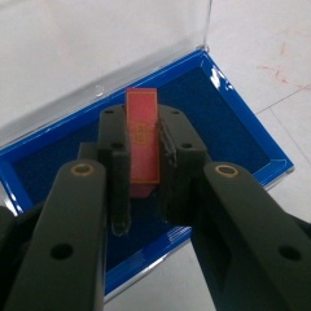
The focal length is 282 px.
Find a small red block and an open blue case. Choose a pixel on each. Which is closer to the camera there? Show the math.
Small red block: pixel (143, 139), depth ≈ 10.5 cm
Open blue case: pixel (233, 139), depth ≈ 15.0 cm
Comparison: 10.5 < 15.0
Closer: small red block
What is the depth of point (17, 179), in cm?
13.4
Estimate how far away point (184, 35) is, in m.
0.19
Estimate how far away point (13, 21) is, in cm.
17.7
